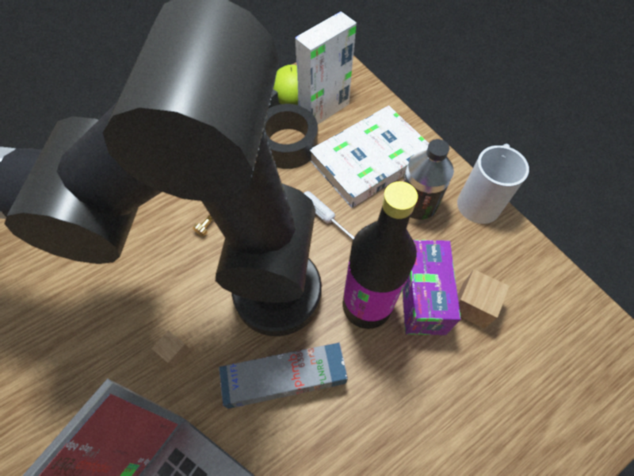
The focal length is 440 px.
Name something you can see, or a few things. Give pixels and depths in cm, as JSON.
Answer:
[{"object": "bolt", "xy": [202, 227], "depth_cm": 70.8}, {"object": "screwdriver", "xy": [326, 213], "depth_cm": 72.2}, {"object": "block", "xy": [481, 298], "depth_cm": 62.0}, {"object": "bottle", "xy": [429, 179], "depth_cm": 63.7}]

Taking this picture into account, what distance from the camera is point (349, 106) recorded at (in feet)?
2.829

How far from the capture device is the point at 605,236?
1474mm

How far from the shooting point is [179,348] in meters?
0.607

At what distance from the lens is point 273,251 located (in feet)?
1.544

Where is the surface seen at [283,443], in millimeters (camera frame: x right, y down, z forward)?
(-45, 272, 581)

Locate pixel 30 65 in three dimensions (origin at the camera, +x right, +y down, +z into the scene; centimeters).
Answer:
(-120.7, -72.6, 185.1)

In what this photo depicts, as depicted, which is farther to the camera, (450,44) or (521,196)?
(450,44)

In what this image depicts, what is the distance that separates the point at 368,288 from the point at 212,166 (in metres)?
0.273

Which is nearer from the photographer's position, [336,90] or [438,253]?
[438,253]

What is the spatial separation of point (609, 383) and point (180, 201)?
2.340 ft

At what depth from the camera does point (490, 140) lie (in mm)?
1669

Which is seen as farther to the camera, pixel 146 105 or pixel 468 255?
pixel 468 255

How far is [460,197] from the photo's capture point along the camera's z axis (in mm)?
743

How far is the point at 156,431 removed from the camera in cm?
53.2

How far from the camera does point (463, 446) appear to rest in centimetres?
58.0

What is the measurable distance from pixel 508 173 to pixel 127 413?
0.632m

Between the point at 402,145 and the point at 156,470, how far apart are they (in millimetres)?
619
